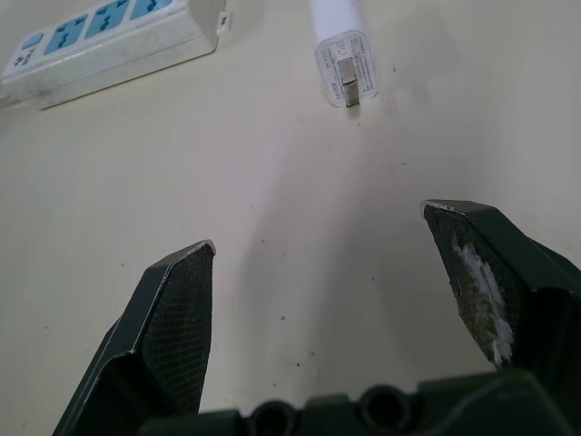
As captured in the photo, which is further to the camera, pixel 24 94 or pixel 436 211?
pixel 24 94

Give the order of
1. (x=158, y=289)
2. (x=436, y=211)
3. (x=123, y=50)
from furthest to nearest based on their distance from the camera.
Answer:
(x=123, y=50) → (x=436, y=211) → (x=158, y=289)

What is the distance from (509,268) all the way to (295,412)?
44 mm

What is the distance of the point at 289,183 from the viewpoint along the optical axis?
154mm

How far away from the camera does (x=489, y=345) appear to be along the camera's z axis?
0.234 ft

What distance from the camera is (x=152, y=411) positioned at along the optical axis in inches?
2.54

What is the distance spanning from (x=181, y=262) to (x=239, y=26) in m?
0.192

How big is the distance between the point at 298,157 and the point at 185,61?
12.5 cm

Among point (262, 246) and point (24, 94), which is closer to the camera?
point (262, 246)

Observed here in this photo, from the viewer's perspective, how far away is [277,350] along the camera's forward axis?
12.2 centimetres

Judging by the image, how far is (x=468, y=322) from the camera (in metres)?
0.079

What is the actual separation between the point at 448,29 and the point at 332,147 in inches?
3.00

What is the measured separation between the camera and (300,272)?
0.133 meters

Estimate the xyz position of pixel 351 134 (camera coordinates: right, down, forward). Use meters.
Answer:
(0.028, -0.036, 0.154)

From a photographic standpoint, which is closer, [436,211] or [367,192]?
[436,211]

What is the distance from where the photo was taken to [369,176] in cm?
14.1

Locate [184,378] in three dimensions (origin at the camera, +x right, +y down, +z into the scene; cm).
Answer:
(-2.0, 3.3, 7.2)

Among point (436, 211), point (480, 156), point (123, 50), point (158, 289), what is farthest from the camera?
point (123, 50)

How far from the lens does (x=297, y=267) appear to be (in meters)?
0.134

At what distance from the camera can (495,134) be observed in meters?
0.130

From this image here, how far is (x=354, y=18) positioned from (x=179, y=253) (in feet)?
0.389

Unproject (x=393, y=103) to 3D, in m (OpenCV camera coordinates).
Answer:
(0.046, -0.049, 0.153)
